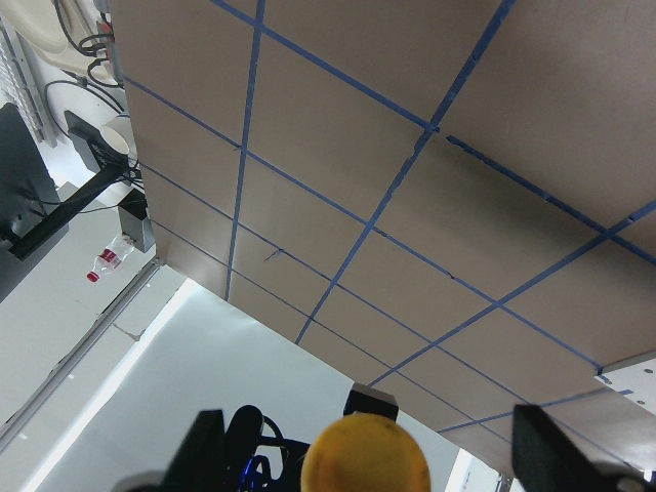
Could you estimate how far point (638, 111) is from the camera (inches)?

17.1 in

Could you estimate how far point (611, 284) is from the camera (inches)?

24.3 in

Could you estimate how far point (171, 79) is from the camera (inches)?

28.3 in

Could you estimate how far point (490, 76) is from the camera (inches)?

18.8 in

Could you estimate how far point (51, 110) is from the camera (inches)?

46.0 in

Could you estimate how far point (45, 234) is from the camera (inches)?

42.8 in

